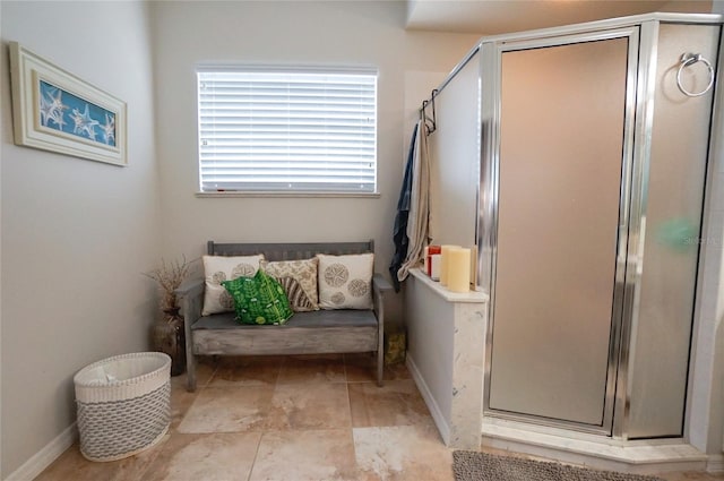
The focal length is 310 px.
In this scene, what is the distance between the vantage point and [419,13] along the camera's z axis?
219 centimetres

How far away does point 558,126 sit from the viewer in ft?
4.70

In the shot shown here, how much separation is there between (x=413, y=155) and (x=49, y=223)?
2038 millimetres

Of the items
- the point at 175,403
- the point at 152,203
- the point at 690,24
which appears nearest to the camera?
the point at 690,24

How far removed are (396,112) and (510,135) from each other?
3.86ft

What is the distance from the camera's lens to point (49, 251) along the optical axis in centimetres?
144

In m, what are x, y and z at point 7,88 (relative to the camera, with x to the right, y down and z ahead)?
(-1.43, -0.61, 1.27)

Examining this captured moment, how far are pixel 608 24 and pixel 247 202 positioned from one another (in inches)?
91.0

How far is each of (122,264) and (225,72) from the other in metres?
1.54

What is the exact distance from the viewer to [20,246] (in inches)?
51.6

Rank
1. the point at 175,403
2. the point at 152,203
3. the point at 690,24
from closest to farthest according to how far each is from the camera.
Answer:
the point at 690,24 → the point at 175,403 → the point at 152,203

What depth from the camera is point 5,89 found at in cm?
126

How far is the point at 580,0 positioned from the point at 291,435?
3170mm

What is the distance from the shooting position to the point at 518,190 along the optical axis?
148cm

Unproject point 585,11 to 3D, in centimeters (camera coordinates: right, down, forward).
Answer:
(156, -159, 219)

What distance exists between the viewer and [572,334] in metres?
1.48

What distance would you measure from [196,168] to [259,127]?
577mm

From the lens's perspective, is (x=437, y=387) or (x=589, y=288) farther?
(x=437, y=387)

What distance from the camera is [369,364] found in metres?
2.37

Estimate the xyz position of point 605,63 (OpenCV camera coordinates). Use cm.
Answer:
(106, -77, 136)

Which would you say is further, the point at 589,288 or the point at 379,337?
the point at 379,337

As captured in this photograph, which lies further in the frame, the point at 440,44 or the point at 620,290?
the point at 440,44

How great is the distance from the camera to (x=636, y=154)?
1.35 meters
